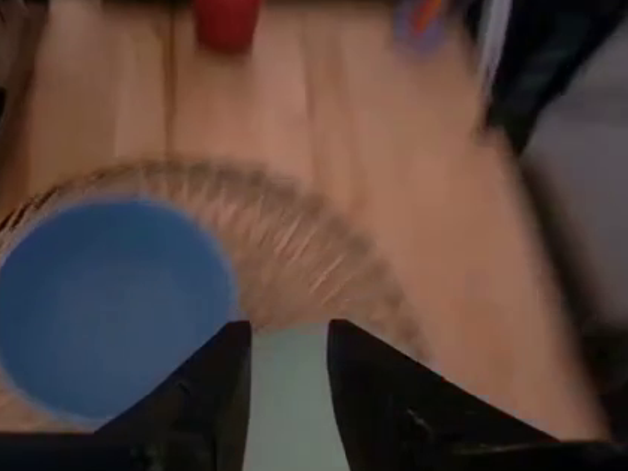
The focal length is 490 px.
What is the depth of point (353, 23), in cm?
55.7
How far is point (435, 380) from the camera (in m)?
0.076
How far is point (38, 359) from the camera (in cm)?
30.7
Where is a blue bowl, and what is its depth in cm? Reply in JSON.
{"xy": [111, 296], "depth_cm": 34.3}
